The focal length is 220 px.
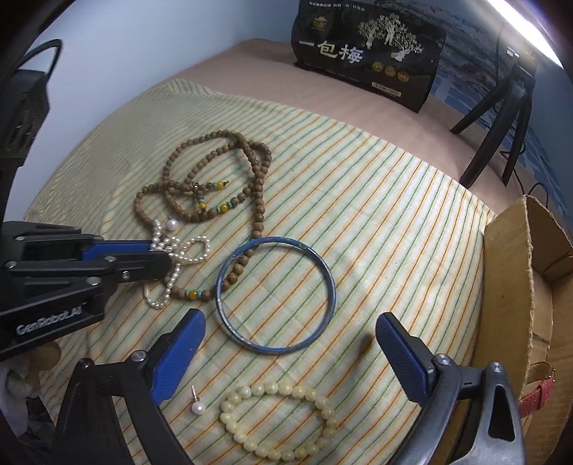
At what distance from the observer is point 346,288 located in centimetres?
13.1

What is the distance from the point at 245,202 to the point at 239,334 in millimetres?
94

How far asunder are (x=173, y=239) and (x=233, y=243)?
0.158 ft

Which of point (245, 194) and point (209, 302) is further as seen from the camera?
point (245, 194)

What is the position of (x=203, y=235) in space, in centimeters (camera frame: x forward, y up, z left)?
(14.8, 0.9, 6.0)

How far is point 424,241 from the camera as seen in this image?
5.73 inches

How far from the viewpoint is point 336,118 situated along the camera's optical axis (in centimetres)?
21.3

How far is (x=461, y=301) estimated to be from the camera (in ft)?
0.41

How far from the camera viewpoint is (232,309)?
0.416 ft

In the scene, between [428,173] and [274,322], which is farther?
[428,173]

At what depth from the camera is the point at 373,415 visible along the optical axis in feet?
0.32

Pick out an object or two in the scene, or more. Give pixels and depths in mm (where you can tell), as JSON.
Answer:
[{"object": "red watch strap", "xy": [537, 393]}, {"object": "cream bead bracelet", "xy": [279, 421]}, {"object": "blue bangle", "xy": [275, 294]}, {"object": "cardboard box", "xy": [526, 286]}, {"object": "pearl stud earring", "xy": [197, 408], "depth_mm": 98}, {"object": "black snack bag", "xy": [365, 53]}]

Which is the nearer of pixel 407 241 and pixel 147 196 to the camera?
pixel 407 241

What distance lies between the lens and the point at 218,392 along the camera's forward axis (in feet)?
0.34

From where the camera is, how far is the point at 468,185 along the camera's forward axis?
0.18 metres

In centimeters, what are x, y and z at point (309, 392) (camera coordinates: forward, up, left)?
(10.3, -7.9, -1.2)

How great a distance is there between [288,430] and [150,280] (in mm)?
134

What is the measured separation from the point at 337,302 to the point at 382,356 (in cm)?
4.5
